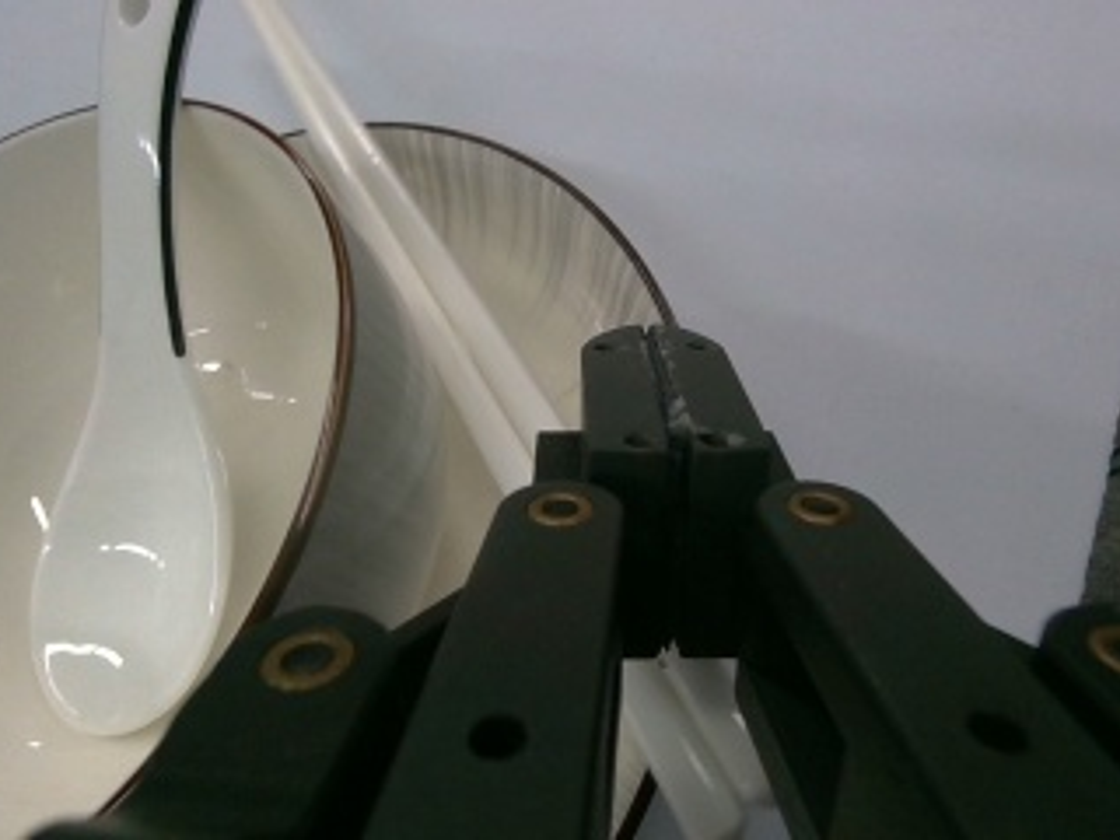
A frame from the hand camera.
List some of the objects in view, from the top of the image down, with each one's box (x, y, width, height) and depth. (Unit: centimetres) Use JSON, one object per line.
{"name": "white ceramic spoon", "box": [28, 0, 203, 735], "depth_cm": 12.8}
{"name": "white chopstick", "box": [245, 0, 315, 494], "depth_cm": 15.2}
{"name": "white ceramic bowl", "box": [287, 126, 385, 700], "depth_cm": 9.7}

